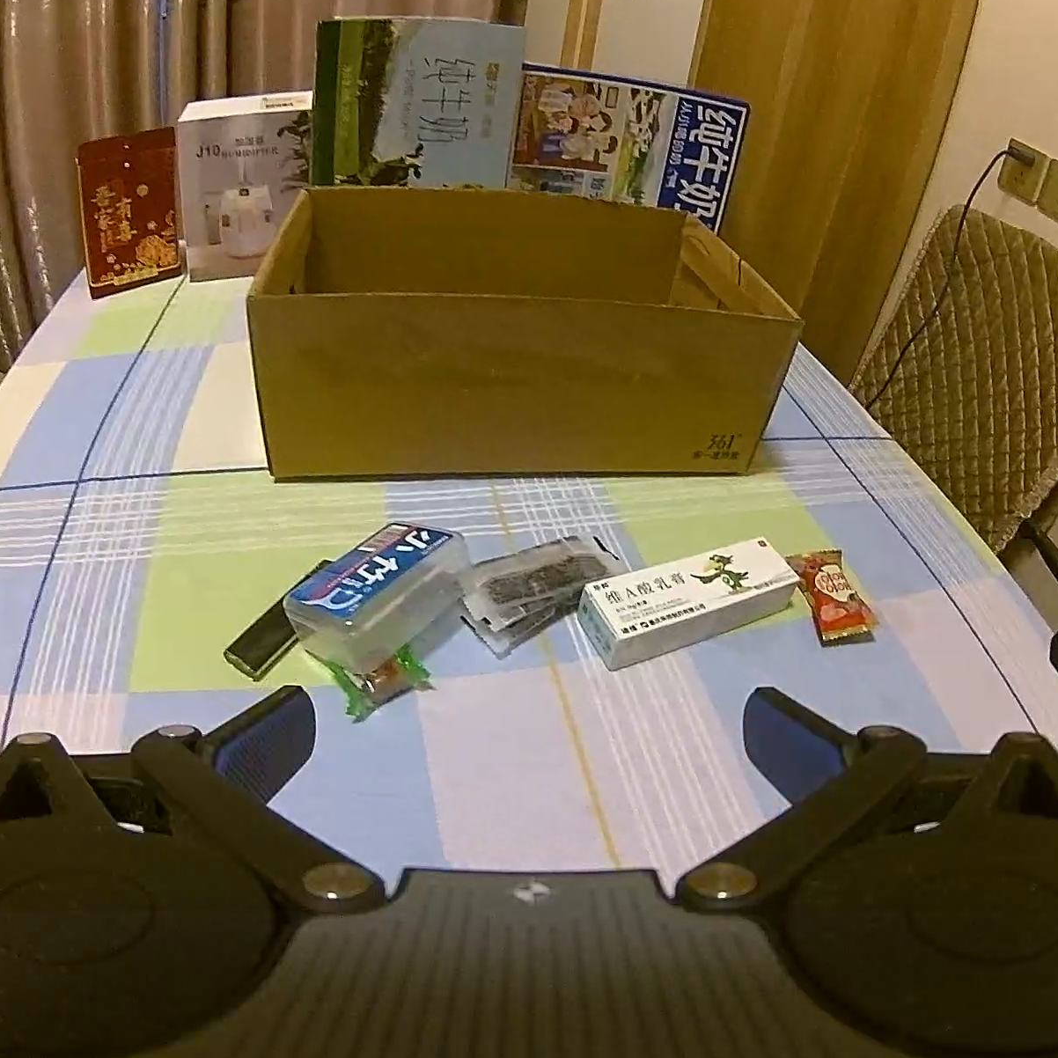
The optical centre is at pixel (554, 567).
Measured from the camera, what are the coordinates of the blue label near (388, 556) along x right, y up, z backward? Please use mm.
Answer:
(-68, -11, -309)
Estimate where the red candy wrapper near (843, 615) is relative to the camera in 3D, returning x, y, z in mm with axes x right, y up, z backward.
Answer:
(183, -48, -352)
